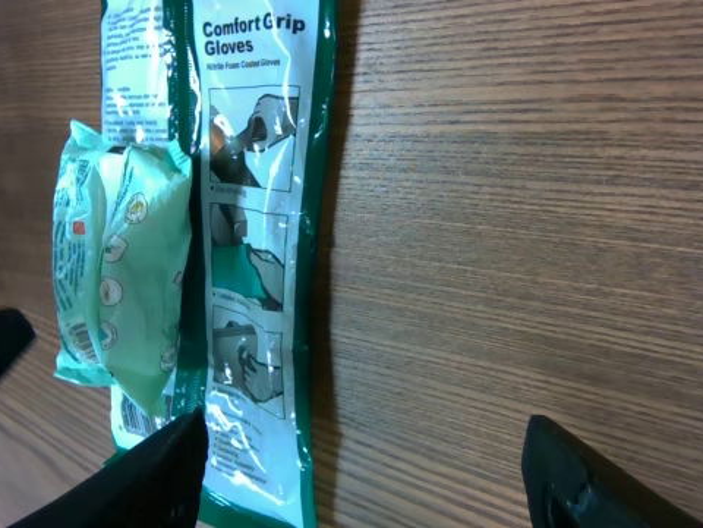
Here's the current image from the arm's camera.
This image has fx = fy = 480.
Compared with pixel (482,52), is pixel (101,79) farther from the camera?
Yes.
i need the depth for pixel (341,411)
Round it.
21 centimeters.
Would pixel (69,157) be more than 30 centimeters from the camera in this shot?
No.
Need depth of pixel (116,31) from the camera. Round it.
22 centimeters.
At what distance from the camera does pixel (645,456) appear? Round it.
15 centimeters.
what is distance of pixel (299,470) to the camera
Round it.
21 centimeters.
